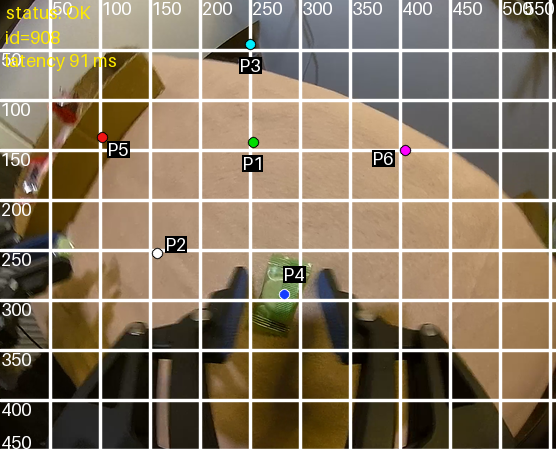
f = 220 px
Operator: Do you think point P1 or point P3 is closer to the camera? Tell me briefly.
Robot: I'd say point P1.
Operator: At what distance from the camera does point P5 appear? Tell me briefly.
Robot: The depth is 17 cm.
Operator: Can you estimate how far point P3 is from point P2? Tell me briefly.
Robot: Looks like 70 cm.
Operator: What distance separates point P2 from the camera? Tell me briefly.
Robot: It's about 13 cm away.
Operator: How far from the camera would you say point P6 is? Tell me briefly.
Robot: Somewhere near 12 cm.
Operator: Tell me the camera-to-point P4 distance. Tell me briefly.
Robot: 11 cm.
